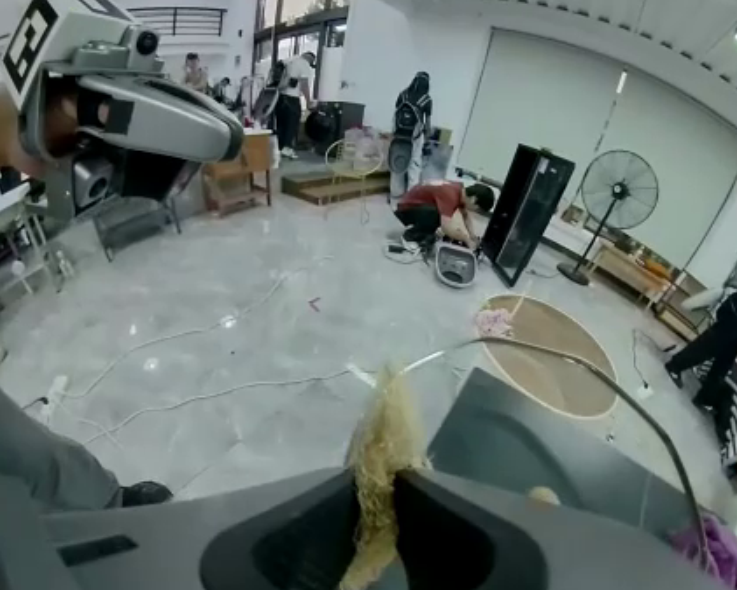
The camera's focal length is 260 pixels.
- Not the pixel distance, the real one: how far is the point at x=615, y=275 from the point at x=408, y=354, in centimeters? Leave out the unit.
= 344.4
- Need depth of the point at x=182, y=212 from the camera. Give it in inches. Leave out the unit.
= 95.6
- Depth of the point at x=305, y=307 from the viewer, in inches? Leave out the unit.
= 59.7
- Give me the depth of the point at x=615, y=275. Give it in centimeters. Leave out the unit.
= 274.4
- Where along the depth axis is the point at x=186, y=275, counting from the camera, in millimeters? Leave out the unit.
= 1658
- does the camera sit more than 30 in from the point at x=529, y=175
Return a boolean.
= true
